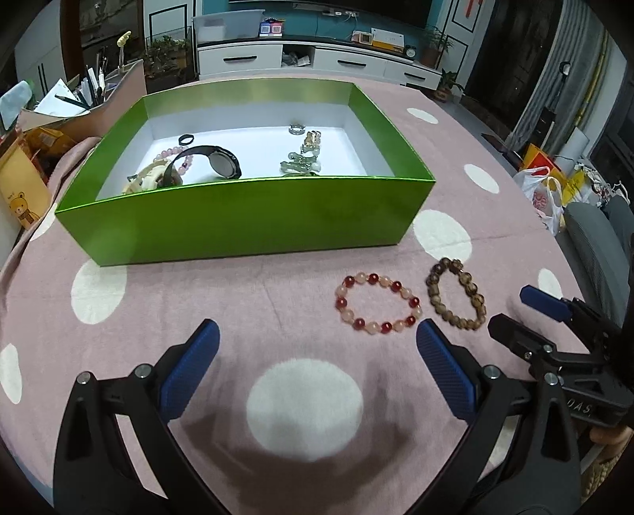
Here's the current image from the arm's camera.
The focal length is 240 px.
<question>How much distance separates the camera from the green box at x=246, y=214? Say it as you would aloud.</question>
<answer>fourteen centimetres</answer>
<question>How much distance separates the camera from pixel x=343, y=55? Say it as you would aloud.</question>
<answer>one hundred thirty-six centimetres</answer>
<question>How much distance separates the camera from pixel x=223, y=269? Say it as you would aloud.</question>
<answer>seventeen centimetres</answer>
<question>How much distance separates the camera from pixel x=222, y=377? Say it as you would aloud.</question>
<answer>thirteen centimetres</answer>
<question>How much distance separates the camera from pixel x=409, y=111? Say it as you would aloud.</question>
<answer>forty-one centimetres</answer>
